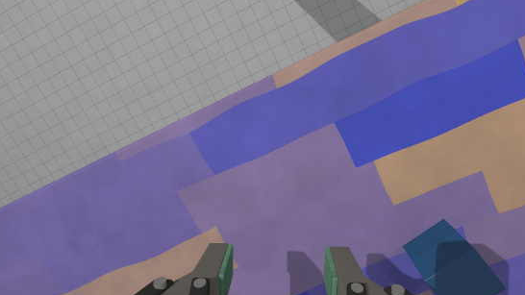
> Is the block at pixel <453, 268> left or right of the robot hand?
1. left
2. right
2. right
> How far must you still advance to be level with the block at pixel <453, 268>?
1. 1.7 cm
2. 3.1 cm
2. 3.1 cm
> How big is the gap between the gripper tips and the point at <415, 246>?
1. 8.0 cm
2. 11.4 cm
2. 11.4 cm
